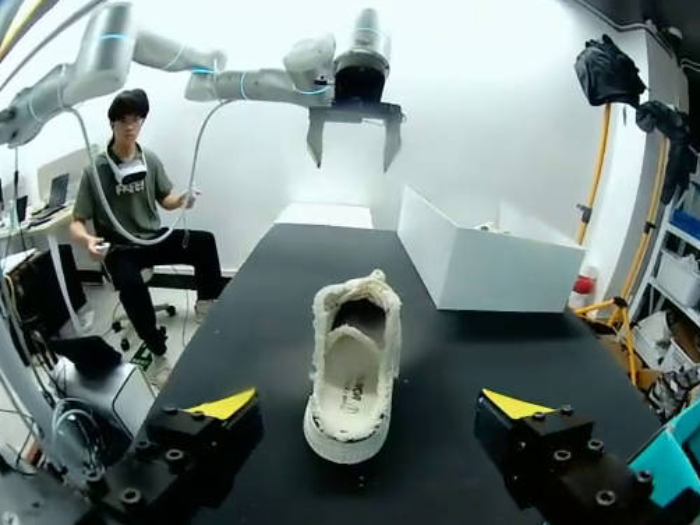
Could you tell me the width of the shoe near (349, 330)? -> Approximately 2.9 in.
